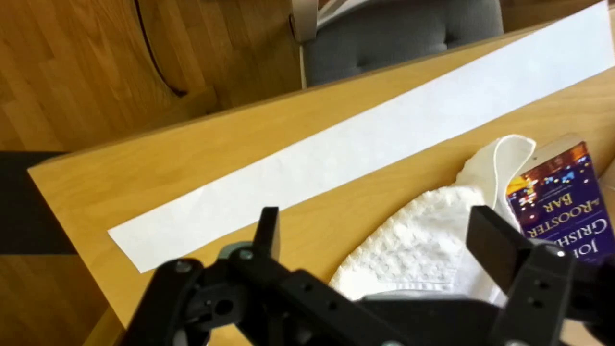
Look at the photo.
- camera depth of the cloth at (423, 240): 17 inches
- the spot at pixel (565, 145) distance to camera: 16 inches
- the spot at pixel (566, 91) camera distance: 16 inches
